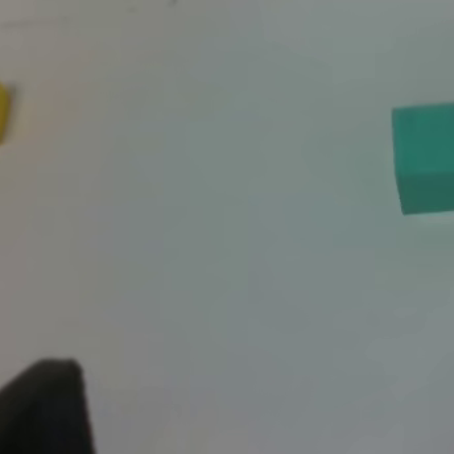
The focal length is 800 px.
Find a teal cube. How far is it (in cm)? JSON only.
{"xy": [436, 145], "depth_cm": 38.4}
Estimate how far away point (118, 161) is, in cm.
45.4
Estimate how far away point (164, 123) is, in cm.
46.5
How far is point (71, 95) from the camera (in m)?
0.49
